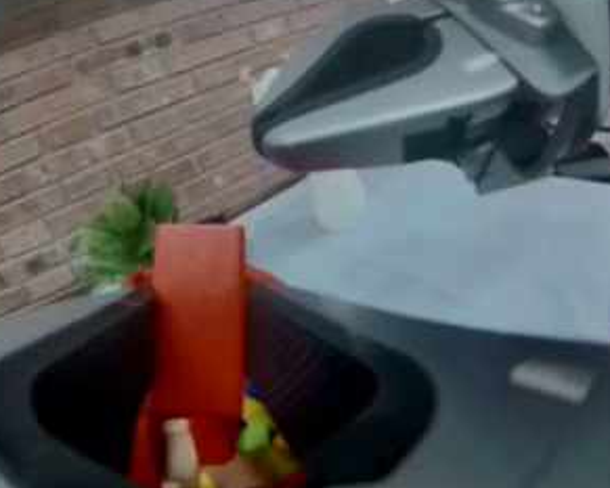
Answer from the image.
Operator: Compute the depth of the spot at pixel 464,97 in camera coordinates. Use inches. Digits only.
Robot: 4.3
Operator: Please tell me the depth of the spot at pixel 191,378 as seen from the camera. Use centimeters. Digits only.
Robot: 11.1
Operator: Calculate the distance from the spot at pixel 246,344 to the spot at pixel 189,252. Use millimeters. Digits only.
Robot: 38
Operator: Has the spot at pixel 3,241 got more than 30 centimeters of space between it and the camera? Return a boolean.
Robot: True
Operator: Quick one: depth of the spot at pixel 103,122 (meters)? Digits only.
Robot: 0.516
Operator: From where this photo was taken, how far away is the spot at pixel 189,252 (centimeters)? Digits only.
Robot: 10.7
